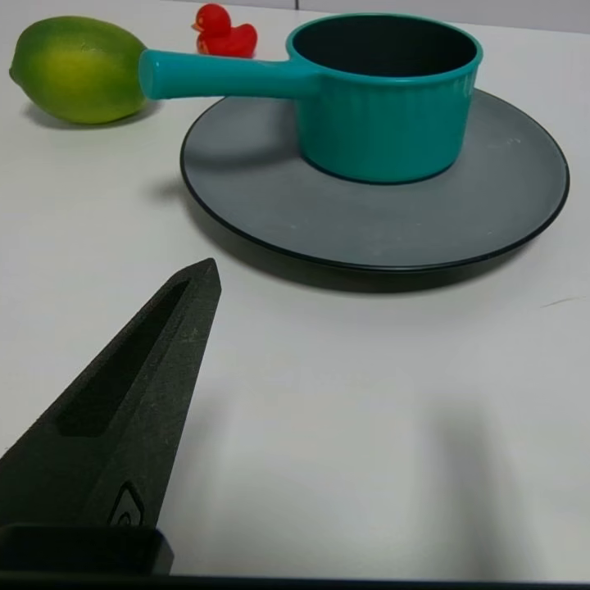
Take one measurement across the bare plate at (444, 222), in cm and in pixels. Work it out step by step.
True size ~ 20.7 cm
Edge pixels: (188, 188), (567, 178)
Apparent size = sqrt((567 - 188)**2 + (188 - 178)**2) = 379 px
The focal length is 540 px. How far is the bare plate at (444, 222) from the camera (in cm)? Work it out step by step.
Distance from the camera = focal length * true size / apparent size = 540 * 20.7 / 379 = 29.5 cm
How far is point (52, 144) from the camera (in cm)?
33.6
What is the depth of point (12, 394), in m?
0.20
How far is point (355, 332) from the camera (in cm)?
23.5
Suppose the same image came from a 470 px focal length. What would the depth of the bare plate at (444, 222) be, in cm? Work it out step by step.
Distance from the camera = focal length * true size / apparent size = 470 * 20.7 / 379 = 25.7 cm
